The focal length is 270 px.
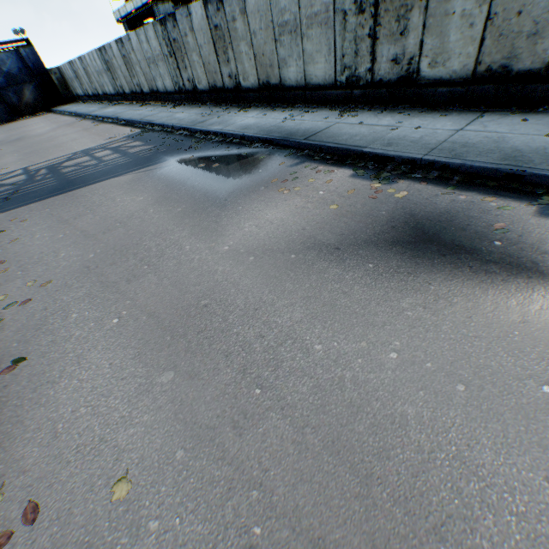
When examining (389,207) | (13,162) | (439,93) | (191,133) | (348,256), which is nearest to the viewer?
(348,256)

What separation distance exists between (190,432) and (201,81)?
15.3 metres

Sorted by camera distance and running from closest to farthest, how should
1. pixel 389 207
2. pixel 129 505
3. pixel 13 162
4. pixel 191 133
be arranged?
pixel 129 505, pixel 389 207, pixel 191 133, pixel 13 162

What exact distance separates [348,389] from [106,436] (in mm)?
2028

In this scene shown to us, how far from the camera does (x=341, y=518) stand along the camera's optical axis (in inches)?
65.0

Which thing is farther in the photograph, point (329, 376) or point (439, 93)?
point (439, 93)

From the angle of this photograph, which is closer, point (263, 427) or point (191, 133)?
point (263, 427)

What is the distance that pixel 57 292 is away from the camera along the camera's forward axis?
3.97 m

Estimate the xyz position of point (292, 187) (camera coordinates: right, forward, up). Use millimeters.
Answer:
(351, 5219, 1655)

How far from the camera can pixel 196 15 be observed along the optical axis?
35.9 ft

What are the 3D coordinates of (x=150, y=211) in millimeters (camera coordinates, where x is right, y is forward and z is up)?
(-2499, 5535, 1271)

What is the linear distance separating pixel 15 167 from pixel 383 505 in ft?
51.6

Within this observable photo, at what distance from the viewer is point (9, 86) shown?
29469mm

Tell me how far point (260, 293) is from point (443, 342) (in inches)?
73.4

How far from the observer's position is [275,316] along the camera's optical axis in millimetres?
2922

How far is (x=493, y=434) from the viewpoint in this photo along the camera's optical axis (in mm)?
1830

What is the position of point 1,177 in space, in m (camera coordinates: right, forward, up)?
(-10.12, 10.16, 3.57)

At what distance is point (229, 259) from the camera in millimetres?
3834

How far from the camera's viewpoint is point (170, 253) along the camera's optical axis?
4219 mm

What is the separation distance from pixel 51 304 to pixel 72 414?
199 centimetres

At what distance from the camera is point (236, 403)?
229 centimetres

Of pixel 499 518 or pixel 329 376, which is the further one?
pixel 329 376

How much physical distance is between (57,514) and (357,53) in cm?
1010
